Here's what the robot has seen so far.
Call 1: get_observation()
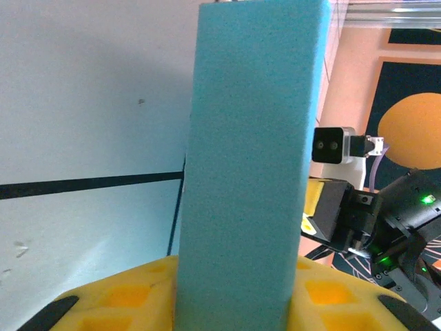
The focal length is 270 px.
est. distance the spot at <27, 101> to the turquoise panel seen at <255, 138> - 58 millimeters
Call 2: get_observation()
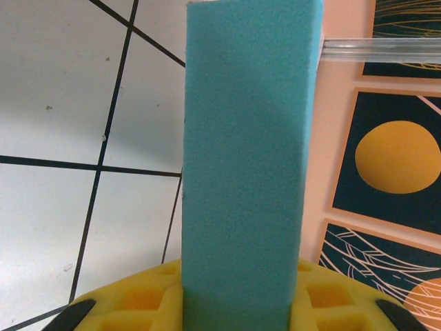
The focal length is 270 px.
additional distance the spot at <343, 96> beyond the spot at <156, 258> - 446 millimeters
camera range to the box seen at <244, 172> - 63 millimeters
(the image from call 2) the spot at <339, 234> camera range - 698 millimeters
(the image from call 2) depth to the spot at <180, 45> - 233 millimeters
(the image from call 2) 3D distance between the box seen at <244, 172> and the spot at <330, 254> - 735 millimeters
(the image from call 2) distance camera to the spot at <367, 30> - 634 millimeters
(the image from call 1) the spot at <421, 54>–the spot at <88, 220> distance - 792 millimeters
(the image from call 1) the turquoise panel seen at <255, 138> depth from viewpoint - 57 millimeters
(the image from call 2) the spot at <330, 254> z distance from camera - 703 millimeters
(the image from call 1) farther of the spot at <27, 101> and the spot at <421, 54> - the spot at <421, 54>
